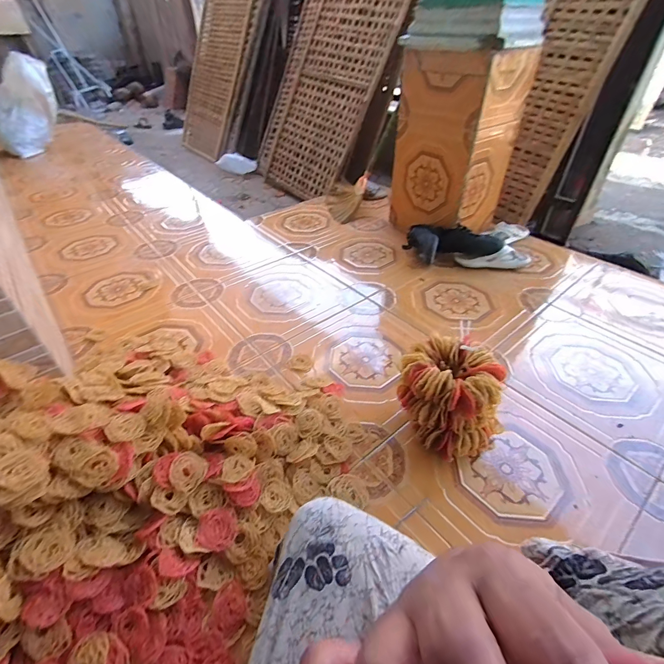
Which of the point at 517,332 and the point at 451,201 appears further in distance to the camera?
the point at 451,201

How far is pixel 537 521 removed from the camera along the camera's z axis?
0.62 meters

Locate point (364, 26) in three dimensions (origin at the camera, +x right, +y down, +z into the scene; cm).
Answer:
(16.8, -156.0, 181.6)

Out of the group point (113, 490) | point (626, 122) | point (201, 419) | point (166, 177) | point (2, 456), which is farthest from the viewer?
point (166, 177)

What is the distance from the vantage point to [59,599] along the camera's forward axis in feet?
1.65

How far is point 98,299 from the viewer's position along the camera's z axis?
1.21m

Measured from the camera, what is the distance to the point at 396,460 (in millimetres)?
722

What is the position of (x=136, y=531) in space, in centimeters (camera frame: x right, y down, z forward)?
(-32.3, 33.0, 58.9)

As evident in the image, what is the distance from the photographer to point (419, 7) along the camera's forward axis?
113.8 cm

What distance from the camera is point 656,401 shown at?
0.83 m

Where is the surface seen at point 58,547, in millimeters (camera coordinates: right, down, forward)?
(-412, 324, 536)

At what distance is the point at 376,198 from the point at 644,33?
1068 mm

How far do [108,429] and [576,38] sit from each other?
1.90 meters

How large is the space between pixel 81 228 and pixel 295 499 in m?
1.68

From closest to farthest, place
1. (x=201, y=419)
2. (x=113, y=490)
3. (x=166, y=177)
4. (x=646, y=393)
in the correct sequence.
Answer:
(x=113, y=490) → (x=201, y=419) → (x=646, y=393) → (x=166, y=177)

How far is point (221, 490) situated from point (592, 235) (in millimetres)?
2033

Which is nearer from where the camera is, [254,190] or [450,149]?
[450,149]

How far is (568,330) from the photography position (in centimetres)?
102.1

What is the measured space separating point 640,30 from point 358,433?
62.93 inches

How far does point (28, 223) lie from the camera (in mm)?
1738

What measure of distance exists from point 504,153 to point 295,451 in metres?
1.29

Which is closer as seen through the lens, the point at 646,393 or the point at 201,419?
the point at 201,419

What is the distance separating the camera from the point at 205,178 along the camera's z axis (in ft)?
8.13
